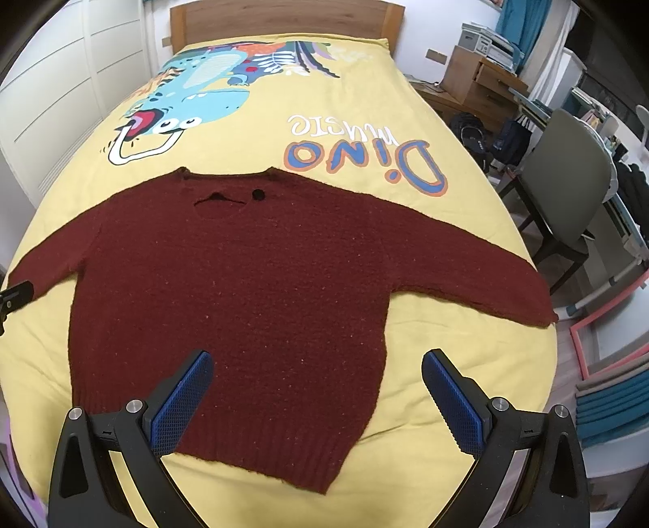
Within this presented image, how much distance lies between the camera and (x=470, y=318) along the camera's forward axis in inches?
12.88

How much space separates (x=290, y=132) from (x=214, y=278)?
1.275 ft

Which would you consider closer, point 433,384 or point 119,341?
point 433,384

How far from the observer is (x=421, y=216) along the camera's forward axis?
0.396 meters

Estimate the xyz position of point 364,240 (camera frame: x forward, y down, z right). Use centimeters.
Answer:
(35.8, -5.5, 6.6)

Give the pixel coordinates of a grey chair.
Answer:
(568, 195)

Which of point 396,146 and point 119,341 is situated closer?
point 119,341

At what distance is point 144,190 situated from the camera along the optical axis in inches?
14.51

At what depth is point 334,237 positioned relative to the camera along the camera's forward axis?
0.357 m

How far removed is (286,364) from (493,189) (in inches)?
25.72

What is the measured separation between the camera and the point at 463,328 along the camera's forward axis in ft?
1.044

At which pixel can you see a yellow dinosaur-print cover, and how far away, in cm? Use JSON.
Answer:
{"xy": [365, 121], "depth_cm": 58.3}

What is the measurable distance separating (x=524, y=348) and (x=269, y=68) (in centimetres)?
130.8

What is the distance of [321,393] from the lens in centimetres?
26.1

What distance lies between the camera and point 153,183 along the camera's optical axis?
37.5 cm

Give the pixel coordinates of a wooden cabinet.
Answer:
(479, 85)

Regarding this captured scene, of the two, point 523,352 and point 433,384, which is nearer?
point 433,384

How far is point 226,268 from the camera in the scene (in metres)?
0.324

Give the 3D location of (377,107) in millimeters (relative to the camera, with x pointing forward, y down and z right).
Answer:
(654, -548, 189)

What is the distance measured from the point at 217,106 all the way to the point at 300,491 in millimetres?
887
